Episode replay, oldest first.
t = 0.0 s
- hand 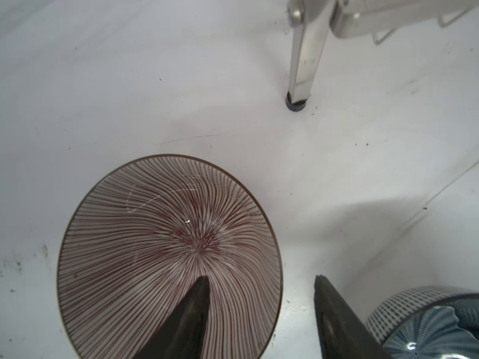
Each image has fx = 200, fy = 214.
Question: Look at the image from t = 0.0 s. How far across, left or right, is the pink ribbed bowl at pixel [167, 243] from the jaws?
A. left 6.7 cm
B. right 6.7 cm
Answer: A. left 6.7 cm

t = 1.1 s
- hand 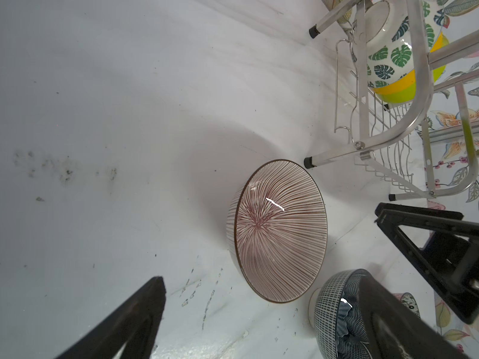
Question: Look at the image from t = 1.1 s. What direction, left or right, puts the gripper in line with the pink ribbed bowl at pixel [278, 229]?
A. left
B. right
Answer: B. right

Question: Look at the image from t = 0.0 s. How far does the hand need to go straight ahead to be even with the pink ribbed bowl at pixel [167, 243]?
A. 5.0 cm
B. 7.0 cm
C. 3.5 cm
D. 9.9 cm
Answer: A. 5.0 cm

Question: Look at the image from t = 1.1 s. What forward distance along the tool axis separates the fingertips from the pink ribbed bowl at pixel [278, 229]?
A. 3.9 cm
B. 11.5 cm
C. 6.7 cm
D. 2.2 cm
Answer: B. 11.5 cm

